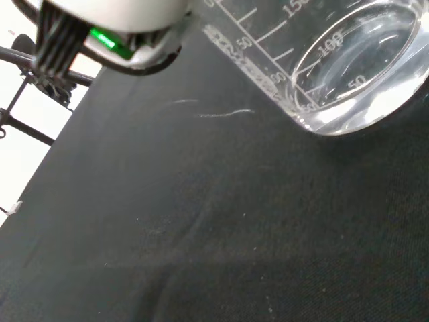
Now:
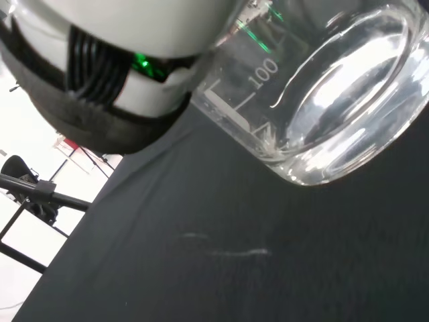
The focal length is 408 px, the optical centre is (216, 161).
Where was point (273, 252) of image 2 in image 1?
[256, 111]
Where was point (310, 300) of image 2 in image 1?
[283, 152]
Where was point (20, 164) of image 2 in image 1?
[29, 42]
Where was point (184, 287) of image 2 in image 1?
[172, 148]
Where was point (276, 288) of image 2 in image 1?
[254, 143]
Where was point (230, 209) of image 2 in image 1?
[220, 73]
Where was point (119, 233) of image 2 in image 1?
[118, 103]
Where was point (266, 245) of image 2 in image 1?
[250, 107]
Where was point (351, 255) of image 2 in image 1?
hidden
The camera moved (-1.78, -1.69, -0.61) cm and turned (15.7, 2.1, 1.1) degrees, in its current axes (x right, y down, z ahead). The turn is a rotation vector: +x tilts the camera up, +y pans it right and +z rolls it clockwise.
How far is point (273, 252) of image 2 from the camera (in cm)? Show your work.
Same point in image 1: (256, 111)
Lens distortion: small
Corrected for the turn = (256, 111) rotated by (-15.7, -2.1, -1.1) degrees = (241, 223)
Shift in x = 241 - 273 = -32 px
Pixels from centre = 241 - 216 = 25 px
Depth = (focal length * move right - pixels from centre * move ahead) / shift = (408 * (-1.78) - 25 * (-0.61)) / (-32) = (-726.24 - (-15.25)) / (-32) = -710.99 / (-32) = 22.2 cm
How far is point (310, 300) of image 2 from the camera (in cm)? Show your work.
Same point in image 1: (283, 152)
Lens distortion: small
Corrected for the turn = (283, 152) rotated by (-15.7, -2.1, -1.1) degrees = (270, 265)
Shift in x = 270 - 310 = -40 px
Pixels from centre = 270 - 216 = 54 px
Depth = (focal length * move right - pixels from centre * move ahead) / shift = (408 * (-1.78) - 54 * (-0.61)) / (-40) = (-726.24 - (-32.94)) / (-40) = -693.3 / (-40) = 17.3 cm
